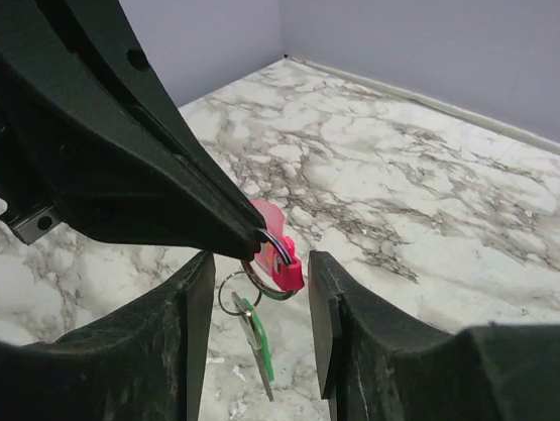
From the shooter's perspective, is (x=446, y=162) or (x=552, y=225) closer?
(x=552, y=225)

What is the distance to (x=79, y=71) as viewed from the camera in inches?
5.11

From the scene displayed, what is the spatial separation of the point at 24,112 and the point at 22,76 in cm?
2.1

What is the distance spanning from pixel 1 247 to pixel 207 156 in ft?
1.69

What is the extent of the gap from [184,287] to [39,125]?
8.7 cm

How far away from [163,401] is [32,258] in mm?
512

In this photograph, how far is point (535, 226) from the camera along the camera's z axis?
1.544ft

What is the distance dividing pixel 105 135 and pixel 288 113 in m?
0.60

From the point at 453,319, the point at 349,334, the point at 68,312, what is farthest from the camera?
the point at 68,312

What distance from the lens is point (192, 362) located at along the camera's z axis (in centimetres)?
10.7

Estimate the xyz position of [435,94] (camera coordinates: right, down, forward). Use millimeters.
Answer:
(279, -209, 711)

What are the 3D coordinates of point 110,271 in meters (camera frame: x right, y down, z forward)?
(-0.204, 0.073, 0.476)

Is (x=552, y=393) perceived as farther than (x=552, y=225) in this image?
No

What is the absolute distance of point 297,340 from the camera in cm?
39.1

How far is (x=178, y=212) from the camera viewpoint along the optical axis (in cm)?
14.8

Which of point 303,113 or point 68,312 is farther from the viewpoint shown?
point 303,113

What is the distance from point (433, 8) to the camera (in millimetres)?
633

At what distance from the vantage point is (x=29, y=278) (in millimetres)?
479

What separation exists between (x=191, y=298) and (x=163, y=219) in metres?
0.06

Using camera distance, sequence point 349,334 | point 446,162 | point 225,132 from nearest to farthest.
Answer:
point 349,334
point 446,162
point 225,132

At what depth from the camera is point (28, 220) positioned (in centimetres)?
16.0

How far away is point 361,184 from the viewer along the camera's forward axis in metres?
0.55

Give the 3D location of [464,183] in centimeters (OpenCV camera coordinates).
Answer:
(25.1, -3.7, 53.7)
